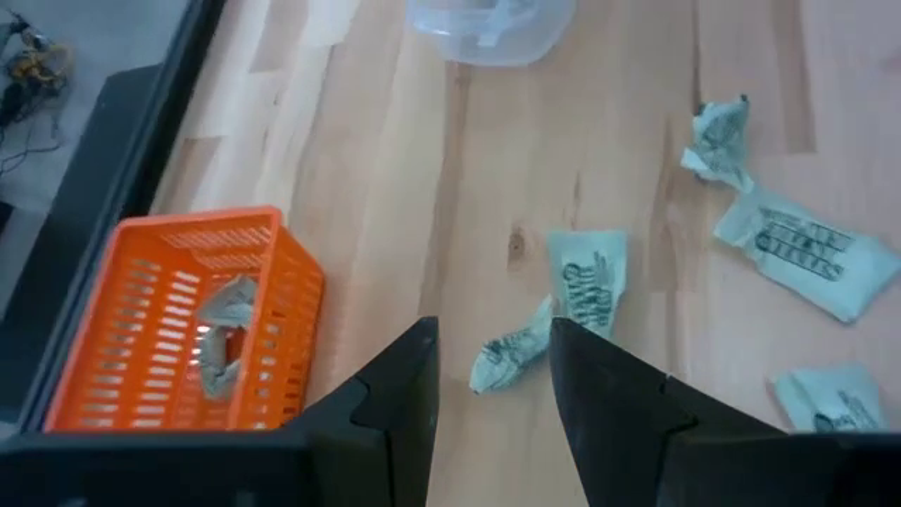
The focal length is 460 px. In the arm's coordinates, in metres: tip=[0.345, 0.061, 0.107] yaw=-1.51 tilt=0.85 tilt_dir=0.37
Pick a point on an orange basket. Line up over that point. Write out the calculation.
Orange basket: pixel (183, 324)
Going straight down, the gripper lands at: (555, 398)
Gap right in the image ~ -0.210 m
Gap up in the image ~ 0.051 m
Image right, in the arm's axes = (cos(yaw), sin(yaw)) = (cos(-1.51), sin(-1.51)) = (0.061, -0.998)
Image up, in the arm's axes = (-sin(yaw), cos(yaw)) = (0.998, 0.061)
Move = gap right * image right + gap up * image up = -0.210 * (0.061, -0.998) + 0.051 * (0.998, 0.061) = (0.038, 0.213) m
Target = tip + move = (0.345, 0.061) + (0.038, 0.213) = (0.383, 0.274) m
Length of the move = sqrt(0.038**2 + 0.213**2) = 0.216 m
Lined up before moving (within 0.02 m)? 0.216 >= 0.02, so no
